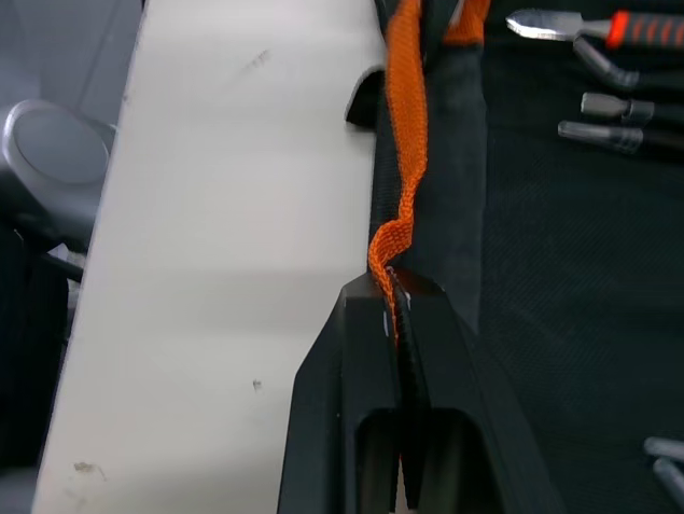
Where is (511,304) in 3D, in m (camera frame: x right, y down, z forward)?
(0.044, 0.012, 0.109)

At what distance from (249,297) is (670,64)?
0.152m

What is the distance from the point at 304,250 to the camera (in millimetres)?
113

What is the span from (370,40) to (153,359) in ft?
0.407

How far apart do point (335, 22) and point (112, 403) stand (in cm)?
14.0

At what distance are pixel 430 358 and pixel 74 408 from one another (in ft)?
0.272

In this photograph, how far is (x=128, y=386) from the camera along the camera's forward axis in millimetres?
98

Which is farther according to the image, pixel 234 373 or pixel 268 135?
pixel 268 135

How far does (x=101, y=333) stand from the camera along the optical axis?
10.3cm

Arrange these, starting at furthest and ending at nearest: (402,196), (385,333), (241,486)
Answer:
(402,196) → (241,486) → (385,333)

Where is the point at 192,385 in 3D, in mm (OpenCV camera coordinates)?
(-35, 30, 99)

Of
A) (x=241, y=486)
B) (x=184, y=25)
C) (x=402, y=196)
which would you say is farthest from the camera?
(x=184, y=25)

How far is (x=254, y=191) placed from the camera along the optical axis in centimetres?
12.1

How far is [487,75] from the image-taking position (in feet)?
0.446

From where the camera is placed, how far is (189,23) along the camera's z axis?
5.86 inches

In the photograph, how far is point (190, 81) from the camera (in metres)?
0.138

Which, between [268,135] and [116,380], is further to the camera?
[268,135]

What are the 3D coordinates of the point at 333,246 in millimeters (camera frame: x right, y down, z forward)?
(-2, -3, 113)

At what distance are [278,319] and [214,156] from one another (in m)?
0.054

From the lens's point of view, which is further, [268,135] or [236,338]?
[268,135]

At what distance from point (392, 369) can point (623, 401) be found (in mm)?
75

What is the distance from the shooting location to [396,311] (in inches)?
3.21

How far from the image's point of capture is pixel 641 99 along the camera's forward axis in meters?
0.132
